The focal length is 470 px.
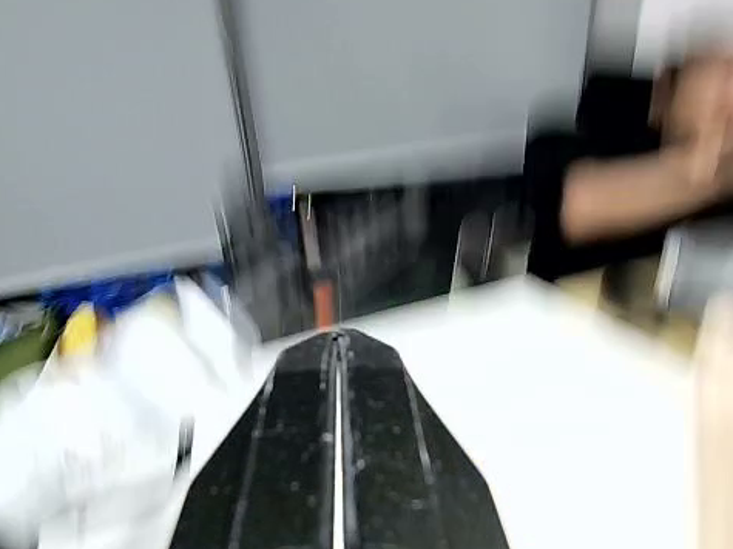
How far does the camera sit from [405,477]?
0.058 metres

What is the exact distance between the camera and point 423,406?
6.7 cm

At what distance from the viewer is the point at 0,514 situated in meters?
0.221

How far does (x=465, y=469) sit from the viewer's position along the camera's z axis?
6.0 cm

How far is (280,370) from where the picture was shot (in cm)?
7.3

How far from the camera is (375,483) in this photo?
0.057m

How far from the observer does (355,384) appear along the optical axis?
0.070 m
